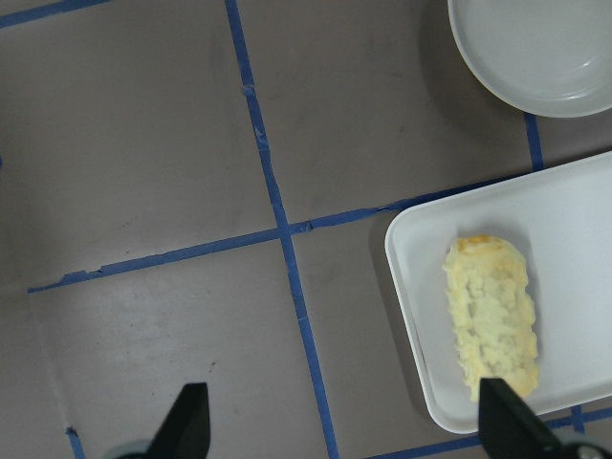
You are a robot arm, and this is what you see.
Query: which closer to fingertip, the bread at (490, 301) or the plate at (553, 212)
Return JSON.
Result: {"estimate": "bread"}
